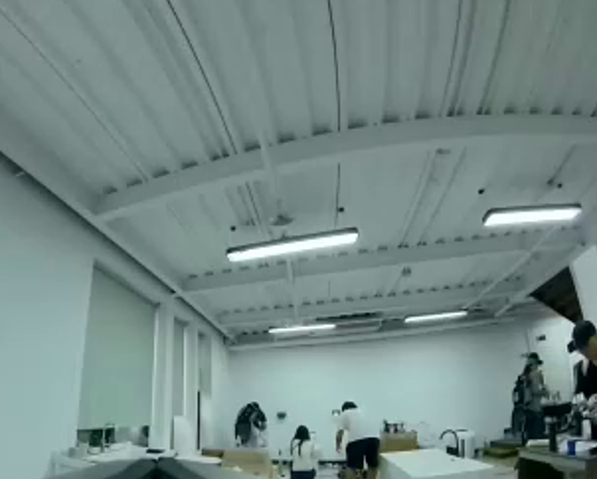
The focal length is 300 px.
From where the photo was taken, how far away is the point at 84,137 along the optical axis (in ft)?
5.503

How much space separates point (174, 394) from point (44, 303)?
2.516 m

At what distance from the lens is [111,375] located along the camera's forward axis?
7.078 feet

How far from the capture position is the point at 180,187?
6.762 feet

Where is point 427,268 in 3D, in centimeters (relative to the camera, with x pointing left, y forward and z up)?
(-172.0, 421.2, -32.1)

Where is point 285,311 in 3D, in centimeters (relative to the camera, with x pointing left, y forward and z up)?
(16.7, 480.4, -112.8)

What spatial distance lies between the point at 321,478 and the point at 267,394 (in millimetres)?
1593

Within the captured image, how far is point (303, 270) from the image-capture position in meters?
3.690

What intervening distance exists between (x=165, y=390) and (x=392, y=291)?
361.9cm

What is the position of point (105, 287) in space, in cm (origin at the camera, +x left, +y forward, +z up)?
(180.8, 242.4, -40.9)

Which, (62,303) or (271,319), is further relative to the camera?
(271,319)

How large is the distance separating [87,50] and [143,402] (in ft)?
10.626

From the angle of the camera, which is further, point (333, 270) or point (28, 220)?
point (333, 270)

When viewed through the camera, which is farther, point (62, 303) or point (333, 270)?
point (333, 270)

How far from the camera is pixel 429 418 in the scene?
4.498 meters

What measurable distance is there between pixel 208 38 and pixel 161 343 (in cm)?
314.4

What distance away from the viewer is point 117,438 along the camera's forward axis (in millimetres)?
1992

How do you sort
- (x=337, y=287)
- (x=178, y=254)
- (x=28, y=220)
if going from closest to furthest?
(x=28, y=220) → (x=178, y=254) → (x=337, y=287)

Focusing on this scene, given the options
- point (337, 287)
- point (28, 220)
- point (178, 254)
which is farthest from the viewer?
point (337, 287)

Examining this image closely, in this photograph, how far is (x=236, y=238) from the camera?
310.7 centimetres

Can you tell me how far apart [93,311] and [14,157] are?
4.868 feet

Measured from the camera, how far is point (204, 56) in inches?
61.00

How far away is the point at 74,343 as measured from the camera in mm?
1697
